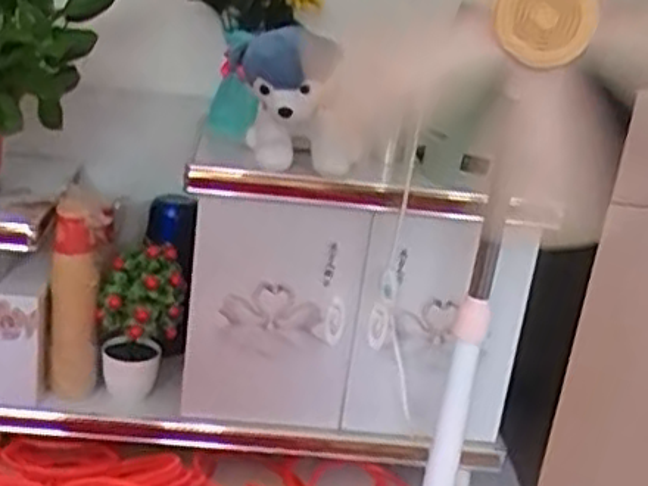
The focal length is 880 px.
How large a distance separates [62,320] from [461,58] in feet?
2.461

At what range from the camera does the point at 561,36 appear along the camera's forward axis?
0.819 metres

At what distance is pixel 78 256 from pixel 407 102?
55.6 centimetres

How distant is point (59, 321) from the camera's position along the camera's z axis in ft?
4.510

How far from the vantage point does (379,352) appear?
131.4cm

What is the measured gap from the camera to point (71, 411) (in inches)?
52.85

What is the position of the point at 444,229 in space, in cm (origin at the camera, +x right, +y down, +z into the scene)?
(16.5, -1.9, 122.6)

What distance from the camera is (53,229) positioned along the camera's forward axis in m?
1.283

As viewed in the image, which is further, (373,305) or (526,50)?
(373,305)

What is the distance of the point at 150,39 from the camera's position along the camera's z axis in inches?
53.74

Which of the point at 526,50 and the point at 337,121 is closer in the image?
the point at 526,50

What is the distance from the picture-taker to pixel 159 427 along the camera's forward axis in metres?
1.346

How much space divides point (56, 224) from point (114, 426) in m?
0.321

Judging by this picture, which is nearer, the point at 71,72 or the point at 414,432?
the point at 71,72

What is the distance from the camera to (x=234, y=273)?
4.189 ft

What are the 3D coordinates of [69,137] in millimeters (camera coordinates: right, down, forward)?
(-415, -172, 1428)

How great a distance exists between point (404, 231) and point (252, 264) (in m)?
0.223

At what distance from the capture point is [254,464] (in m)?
1.403

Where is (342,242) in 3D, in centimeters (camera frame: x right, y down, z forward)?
(2.6, -0.1, 126.6)

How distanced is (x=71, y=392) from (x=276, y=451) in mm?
335

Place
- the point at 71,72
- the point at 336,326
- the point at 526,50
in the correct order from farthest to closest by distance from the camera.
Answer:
1. the point at 336,326
2. the point at 71,72
3. the point at 526,50

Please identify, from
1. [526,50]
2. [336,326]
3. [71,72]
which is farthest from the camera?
[336,326]

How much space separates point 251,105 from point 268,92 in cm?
19.0
